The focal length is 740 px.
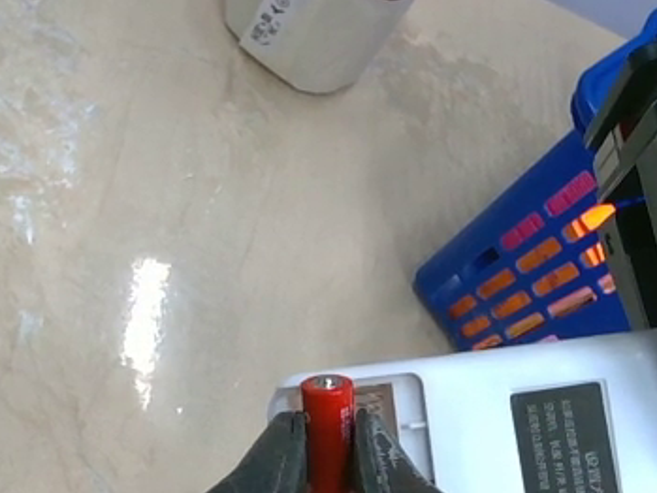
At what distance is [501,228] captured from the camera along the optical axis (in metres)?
0.414

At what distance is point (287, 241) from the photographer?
1.568 ft

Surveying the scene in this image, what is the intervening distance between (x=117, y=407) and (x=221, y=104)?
0.211 m

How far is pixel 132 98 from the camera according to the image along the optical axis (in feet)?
1.541

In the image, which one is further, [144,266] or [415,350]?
[415,350]

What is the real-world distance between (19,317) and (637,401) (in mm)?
336

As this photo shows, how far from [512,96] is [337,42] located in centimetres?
20.7

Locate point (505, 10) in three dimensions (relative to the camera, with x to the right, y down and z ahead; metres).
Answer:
(0.154, -0.203, 0.669)

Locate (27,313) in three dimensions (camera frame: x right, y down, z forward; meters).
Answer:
(-0.159, 0.036, 0.390)

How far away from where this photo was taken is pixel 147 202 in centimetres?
44.6

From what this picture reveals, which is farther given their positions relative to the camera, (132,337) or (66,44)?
(66,44)

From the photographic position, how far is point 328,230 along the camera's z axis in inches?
19.52

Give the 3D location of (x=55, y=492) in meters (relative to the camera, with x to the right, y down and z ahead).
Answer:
(-0.138, 0.123, 0.361)

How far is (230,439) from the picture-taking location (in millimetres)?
411

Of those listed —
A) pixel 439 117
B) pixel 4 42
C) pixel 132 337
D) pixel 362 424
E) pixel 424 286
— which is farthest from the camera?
pixel 439 117

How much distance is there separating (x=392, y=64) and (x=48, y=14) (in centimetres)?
24.6

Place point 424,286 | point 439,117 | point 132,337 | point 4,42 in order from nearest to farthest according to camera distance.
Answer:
point 132,337 < point 4,42 < point 424,286 < point 439,117

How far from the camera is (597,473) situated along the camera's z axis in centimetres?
13.2

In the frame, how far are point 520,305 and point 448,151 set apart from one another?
0.178 metres

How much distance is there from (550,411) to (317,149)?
39.6cm

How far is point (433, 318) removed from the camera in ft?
1.660

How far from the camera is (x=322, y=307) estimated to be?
471 millimetres

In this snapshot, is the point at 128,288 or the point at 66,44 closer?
the point at 128,288
